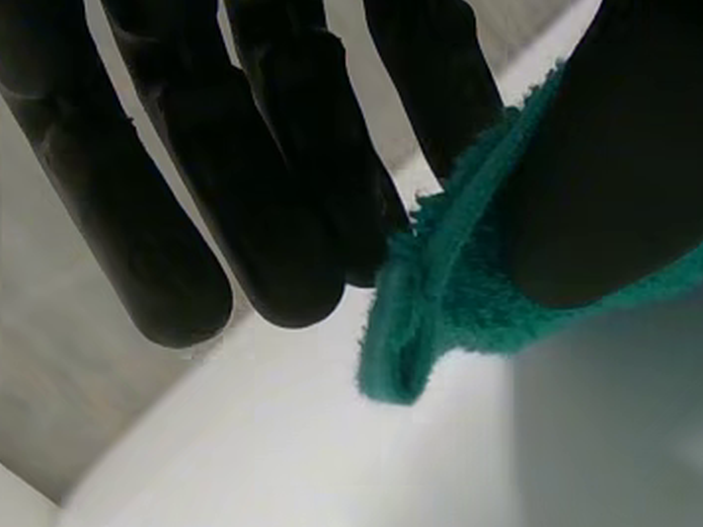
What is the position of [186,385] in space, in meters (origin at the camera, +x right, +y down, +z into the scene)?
(-0.136, 0.102, 0.643)

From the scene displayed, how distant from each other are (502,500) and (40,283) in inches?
19.79

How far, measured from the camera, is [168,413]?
0.620m

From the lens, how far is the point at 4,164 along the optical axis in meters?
0.617

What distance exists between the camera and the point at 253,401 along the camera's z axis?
0.494 metres

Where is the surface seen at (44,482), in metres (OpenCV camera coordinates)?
(-0.266, 0.190, 0.665)

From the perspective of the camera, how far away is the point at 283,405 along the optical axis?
17.76 inches

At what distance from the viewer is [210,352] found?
2.200ft

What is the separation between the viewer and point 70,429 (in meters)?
0.665

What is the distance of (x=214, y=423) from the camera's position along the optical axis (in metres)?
0.515

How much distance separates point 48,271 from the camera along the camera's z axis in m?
0.638

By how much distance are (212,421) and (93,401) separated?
0.627 ft

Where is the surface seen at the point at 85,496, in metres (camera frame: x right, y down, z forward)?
(-0.214, 0.189, 0.619)

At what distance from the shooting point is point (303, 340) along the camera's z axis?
515 mm
